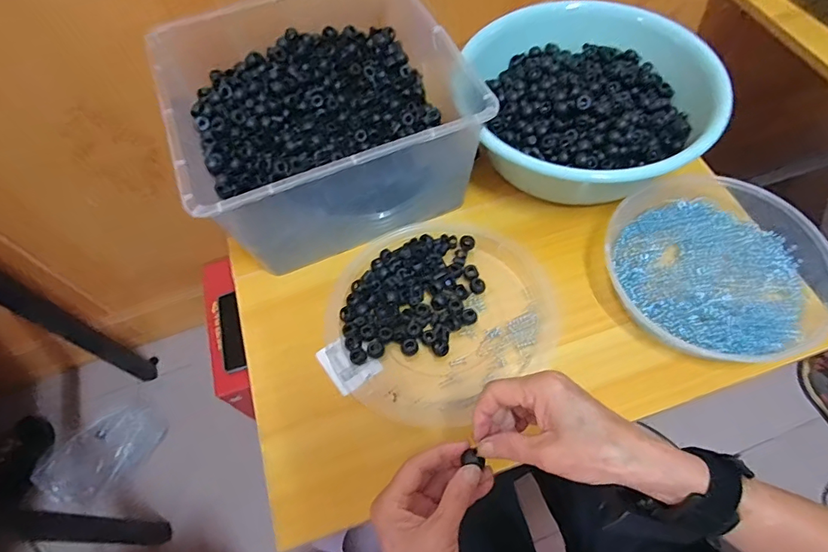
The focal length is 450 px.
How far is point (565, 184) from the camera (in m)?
0.50
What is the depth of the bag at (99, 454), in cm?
93.3
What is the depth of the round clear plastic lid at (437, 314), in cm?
48.7
